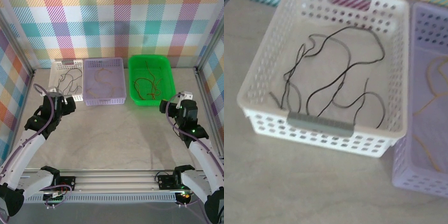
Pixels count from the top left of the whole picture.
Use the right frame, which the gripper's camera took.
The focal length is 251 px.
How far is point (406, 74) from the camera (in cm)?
34.7
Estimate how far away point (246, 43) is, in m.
0.454
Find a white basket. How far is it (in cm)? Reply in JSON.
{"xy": [324, 131], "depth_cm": 30.2}
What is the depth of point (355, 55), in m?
0.466
